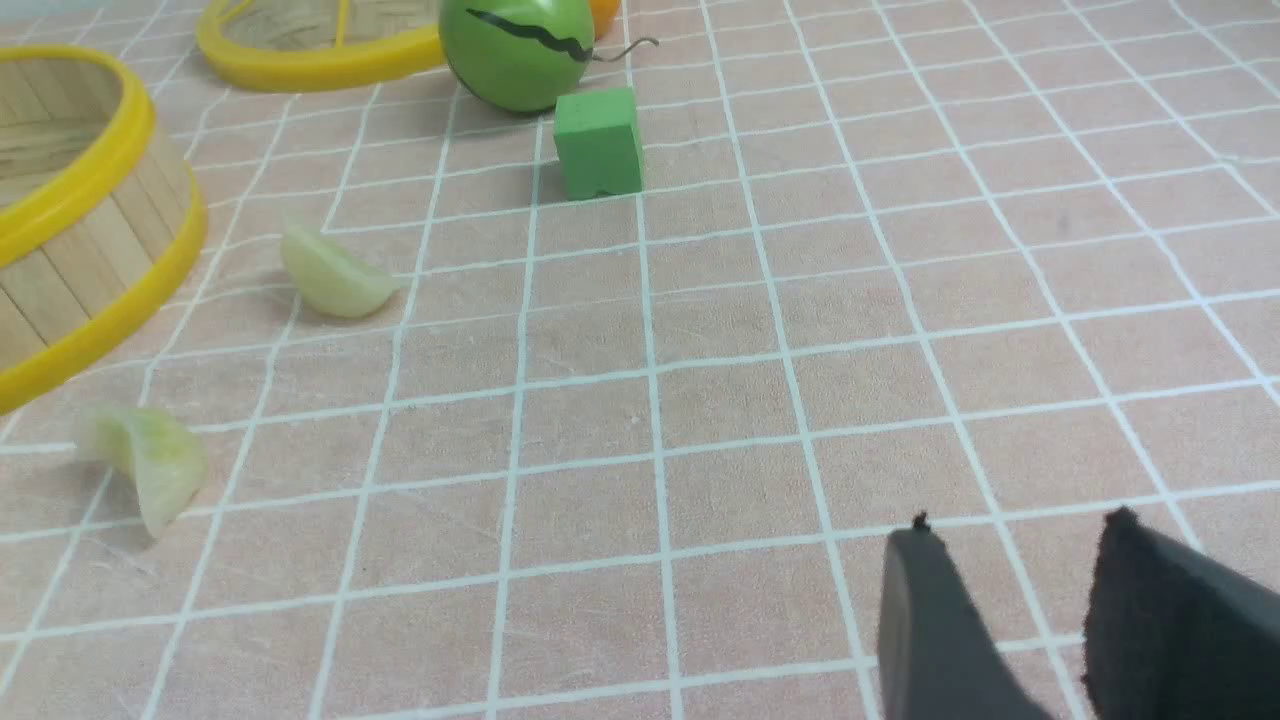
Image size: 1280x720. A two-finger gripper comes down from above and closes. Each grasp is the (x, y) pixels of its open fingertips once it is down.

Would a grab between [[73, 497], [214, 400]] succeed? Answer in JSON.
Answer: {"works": true}

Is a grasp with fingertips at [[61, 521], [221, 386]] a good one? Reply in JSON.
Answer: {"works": true}

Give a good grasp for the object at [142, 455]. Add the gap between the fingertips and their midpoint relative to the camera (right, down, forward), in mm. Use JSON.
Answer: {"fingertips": [[78, 489], [210, 407]], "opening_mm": 49, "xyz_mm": [-182, 25, 323]}

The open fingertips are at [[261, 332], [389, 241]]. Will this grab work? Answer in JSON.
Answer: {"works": true}

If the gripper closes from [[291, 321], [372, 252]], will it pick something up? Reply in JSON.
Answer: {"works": true}

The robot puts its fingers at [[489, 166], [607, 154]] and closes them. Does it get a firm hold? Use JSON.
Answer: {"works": false, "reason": "finger_hits_object"}

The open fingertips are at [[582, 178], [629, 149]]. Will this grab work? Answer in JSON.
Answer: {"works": false, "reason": "too_narrow"}

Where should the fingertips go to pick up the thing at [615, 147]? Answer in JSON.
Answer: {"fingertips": [[544, 168], [665, 155]]}

